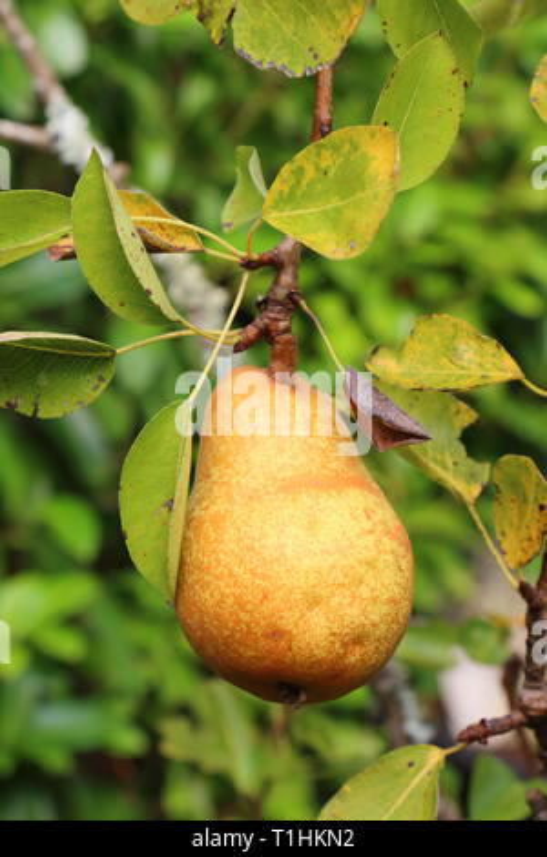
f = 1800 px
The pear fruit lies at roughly 497 millimetres from the camera.
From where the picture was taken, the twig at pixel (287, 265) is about 529 millimetres away.
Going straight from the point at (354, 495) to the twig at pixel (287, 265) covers 71 millimetres.
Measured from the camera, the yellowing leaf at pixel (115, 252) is 491 millimetres away.
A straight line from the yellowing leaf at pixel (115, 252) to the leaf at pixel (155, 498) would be 73 millimetres long.
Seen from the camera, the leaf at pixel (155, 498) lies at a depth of 515 millimetres.
